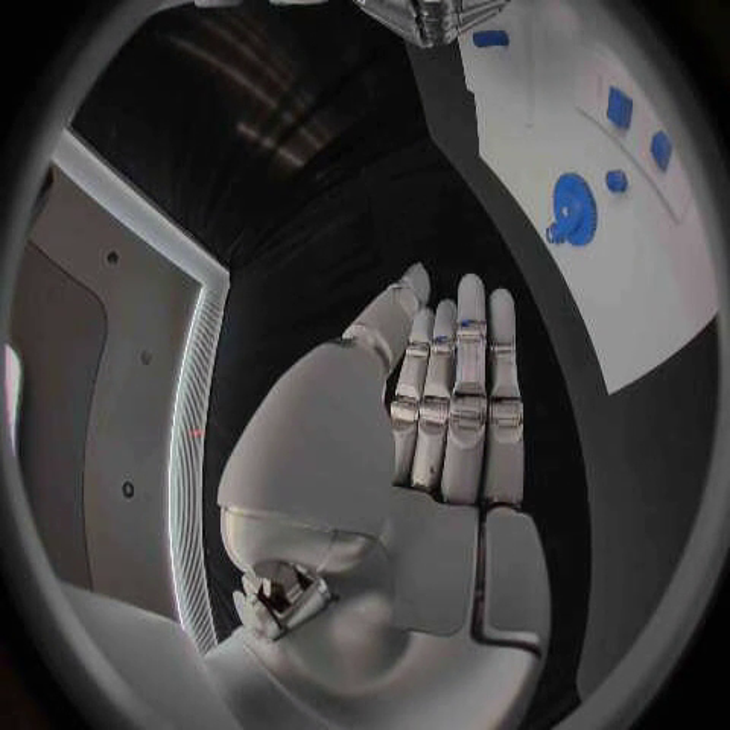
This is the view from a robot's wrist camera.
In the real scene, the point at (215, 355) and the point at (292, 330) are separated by 0.924 metres, point to point.
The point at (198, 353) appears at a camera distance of 1.267 metres.
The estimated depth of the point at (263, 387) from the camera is 0.987 metres.
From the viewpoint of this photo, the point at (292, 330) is 0.967 metres away.
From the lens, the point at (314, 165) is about 1.030 metres away.
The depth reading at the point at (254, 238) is 1.394 metres.
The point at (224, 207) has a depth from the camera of 1.153 metres.
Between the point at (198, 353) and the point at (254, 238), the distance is 0.846 metres.
